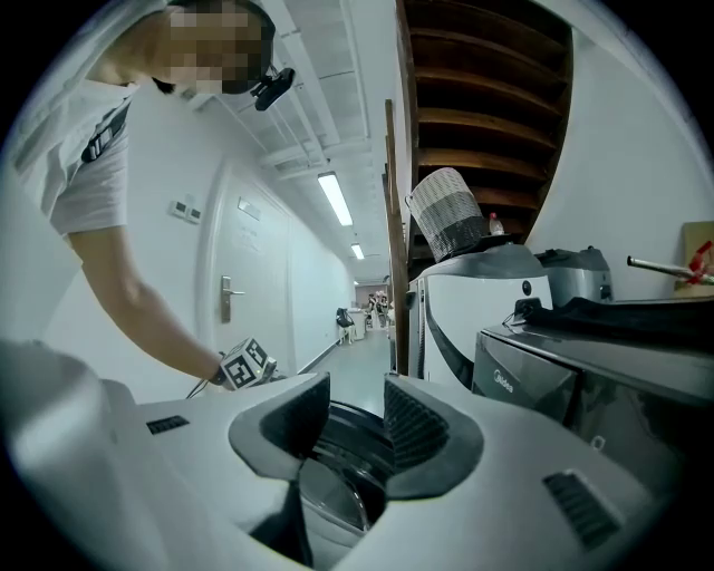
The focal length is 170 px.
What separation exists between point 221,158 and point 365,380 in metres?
2.643

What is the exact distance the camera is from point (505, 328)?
0.746 ft

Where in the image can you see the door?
(340,445)

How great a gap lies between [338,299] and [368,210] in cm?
217.4

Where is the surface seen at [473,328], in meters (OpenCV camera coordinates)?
(0.387, 0.128, 0.485)

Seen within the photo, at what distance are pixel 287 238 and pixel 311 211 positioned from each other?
3.340 ft

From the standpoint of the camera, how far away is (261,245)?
4.846 ft

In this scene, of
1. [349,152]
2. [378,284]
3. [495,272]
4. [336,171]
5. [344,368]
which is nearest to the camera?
[495,272]

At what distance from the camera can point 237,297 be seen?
3.830 feet

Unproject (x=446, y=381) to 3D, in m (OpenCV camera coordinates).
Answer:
(0.331, 0.338, 0.531)

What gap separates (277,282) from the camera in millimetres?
1721

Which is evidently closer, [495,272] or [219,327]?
[495,272]

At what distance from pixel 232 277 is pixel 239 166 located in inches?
38.52

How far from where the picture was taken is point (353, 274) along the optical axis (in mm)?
4146

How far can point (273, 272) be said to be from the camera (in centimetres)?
167.7

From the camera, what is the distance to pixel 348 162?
1.749m

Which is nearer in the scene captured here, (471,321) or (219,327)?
(471,321)

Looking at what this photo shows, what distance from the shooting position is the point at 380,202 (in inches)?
97.77
